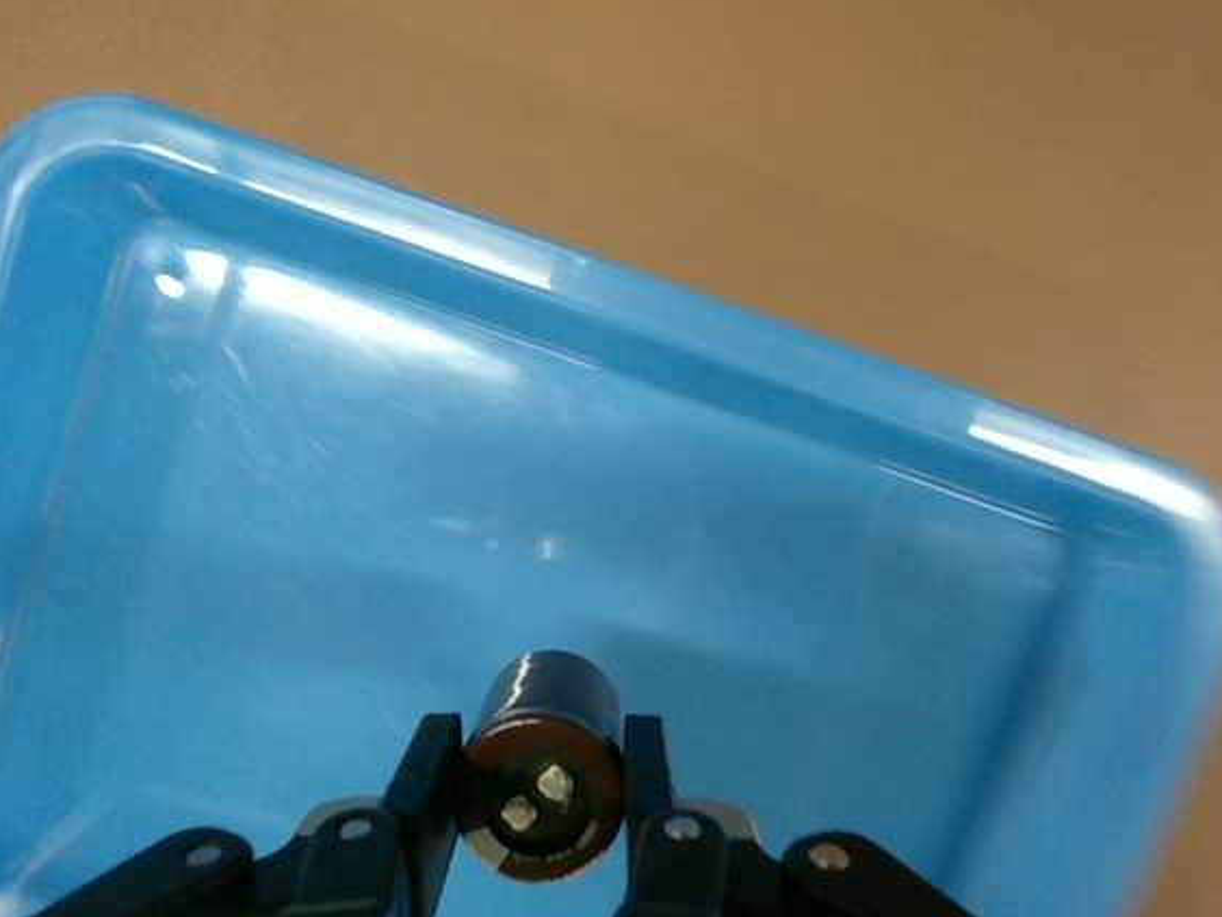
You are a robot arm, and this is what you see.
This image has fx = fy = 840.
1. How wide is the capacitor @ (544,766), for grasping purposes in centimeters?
approx. 2.6 centimeters
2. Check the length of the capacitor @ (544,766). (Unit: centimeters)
approx. 4.2 centimeters
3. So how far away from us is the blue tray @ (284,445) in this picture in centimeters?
approx. 23.4 centimeters
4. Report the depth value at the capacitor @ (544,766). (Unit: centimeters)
approx. 13.9 centimeters
